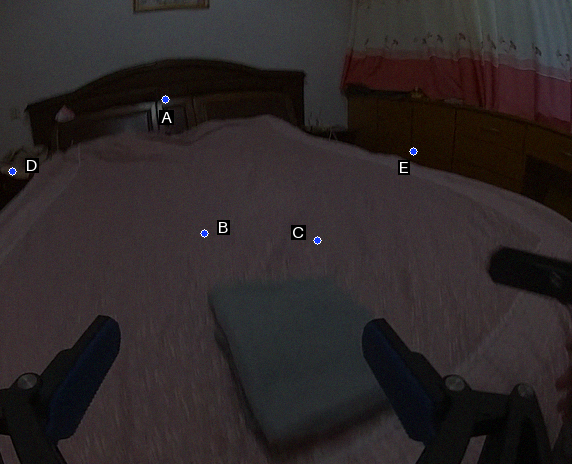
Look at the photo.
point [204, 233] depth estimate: 0.540 m
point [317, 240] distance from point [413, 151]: 2.058 m
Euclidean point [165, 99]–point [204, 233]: 1.705 m
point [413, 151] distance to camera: 2.187 m
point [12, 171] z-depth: 1.123 m
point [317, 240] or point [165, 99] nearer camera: point [317, 240]
